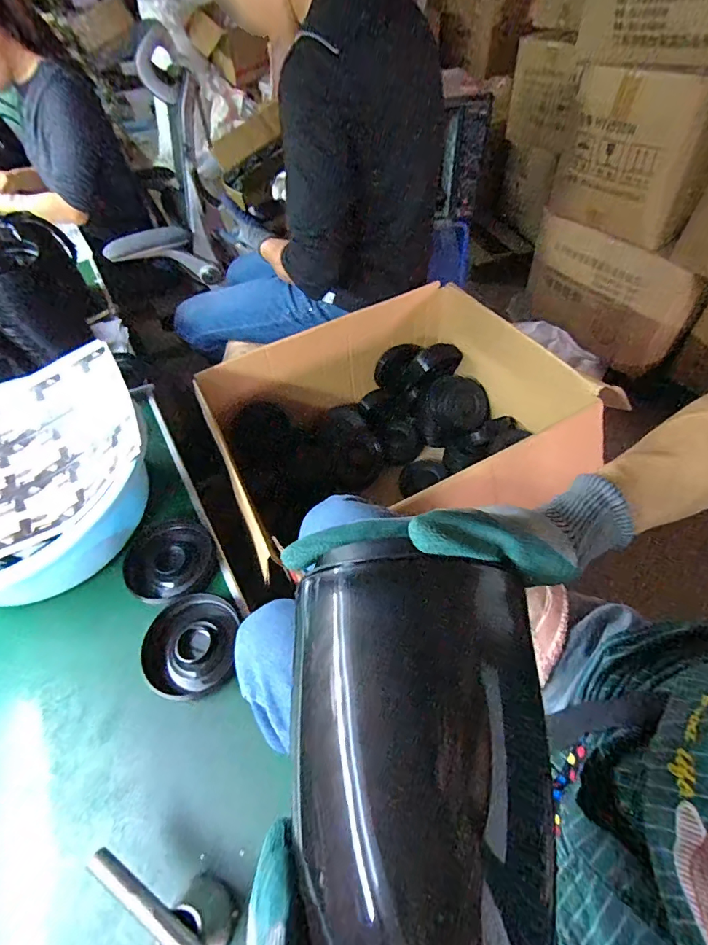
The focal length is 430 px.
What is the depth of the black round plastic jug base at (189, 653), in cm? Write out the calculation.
Edge pixels: (190, 595), (190, 700)
Actual size ≈ 13.1 cm
Apparent size = 700 − 595 = 105 px
Depth = focal length × actual size ÷ apparent size = 430 × 13.1 ÷ 105 = 53.6 cm
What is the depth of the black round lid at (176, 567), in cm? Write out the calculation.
Edge pixels: (122, 564), (218, 564)
Actual size ≈ 13.6 cm
Apparent size = 218 − 122 = 96 px
Depth = focal length × actual size ÷ apparent size = 430 × 13.6 ÷ 96 = 60.9 cm
